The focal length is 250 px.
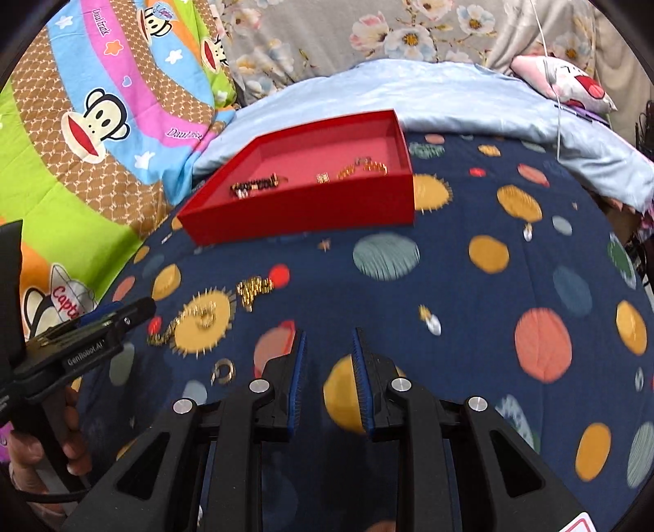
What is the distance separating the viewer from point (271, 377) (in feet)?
0.286

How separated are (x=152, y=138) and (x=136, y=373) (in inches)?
23.29

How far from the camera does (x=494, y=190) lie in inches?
8.37

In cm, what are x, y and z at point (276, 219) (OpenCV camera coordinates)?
(-4.7, -5.1, 22.1)

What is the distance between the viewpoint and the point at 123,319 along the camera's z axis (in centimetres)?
13.4

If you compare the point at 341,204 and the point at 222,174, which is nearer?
the point at 341,204

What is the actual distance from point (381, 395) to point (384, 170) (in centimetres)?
26.1

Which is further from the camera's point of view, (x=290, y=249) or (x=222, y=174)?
(x=222, y=174)

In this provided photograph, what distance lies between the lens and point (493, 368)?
0.112m

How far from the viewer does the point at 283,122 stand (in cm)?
47.0

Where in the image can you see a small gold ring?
[223,371]

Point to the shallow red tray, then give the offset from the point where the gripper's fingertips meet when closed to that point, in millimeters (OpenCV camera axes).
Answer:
(303, 213), offset (-23, -90, 83)

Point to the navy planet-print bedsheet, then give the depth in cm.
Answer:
(470, 311), 14.0 cm

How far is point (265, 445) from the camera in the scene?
0.117m

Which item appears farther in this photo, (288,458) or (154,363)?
(154,363)

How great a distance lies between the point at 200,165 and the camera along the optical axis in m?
0.445

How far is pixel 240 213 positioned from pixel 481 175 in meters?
0.263

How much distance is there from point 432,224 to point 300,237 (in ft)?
0.384

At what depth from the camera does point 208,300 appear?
20.9 centimetres

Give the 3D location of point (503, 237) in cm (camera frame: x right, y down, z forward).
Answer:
(14.4, -3.1, 17.1)
